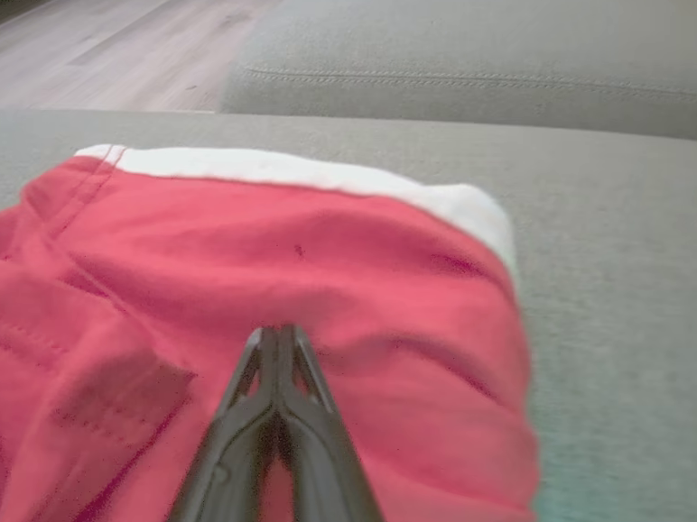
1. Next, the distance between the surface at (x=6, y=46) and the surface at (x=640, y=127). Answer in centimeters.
227.2 cm or so.
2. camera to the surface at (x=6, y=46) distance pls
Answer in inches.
The depth is 68.2 in.
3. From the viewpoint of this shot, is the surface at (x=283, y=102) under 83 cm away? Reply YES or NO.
YES
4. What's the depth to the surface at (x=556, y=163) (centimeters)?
About 24.5 cm.
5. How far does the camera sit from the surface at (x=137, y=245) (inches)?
It's roughly 4.5 in from the lens.
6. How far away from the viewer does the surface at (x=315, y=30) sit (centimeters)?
Estimated at 51.2 cm.
